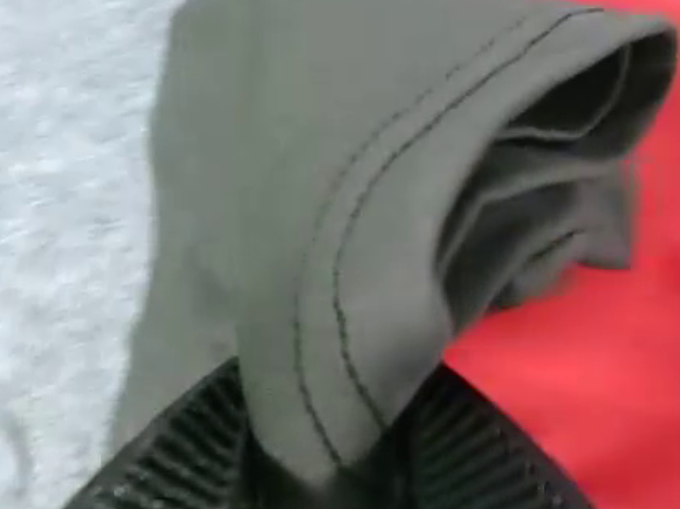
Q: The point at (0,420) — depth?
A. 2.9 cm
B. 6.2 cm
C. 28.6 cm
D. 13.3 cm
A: C.
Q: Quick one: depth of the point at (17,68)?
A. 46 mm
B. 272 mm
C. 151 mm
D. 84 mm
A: B.
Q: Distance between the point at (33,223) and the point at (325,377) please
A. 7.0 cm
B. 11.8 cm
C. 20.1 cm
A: C.
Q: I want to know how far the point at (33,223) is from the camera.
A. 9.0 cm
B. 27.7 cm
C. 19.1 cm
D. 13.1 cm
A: B.
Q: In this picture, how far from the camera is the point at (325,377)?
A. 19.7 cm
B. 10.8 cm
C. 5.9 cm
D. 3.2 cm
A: B.
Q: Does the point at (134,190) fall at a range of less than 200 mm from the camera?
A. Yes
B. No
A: B.
